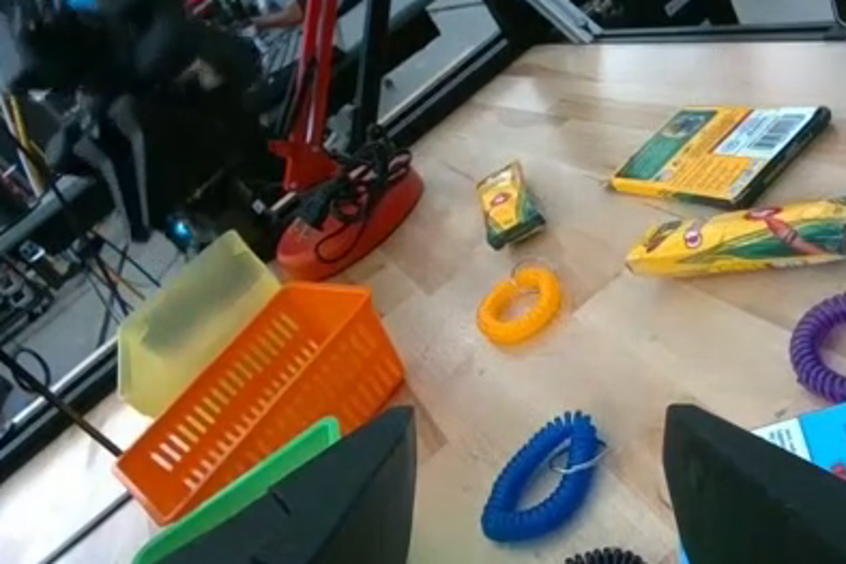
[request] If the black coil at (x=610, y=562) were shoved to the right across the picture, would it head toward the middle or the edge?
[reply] the edge
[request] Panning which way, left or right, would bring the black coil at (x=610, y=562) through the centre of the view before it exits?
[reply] right
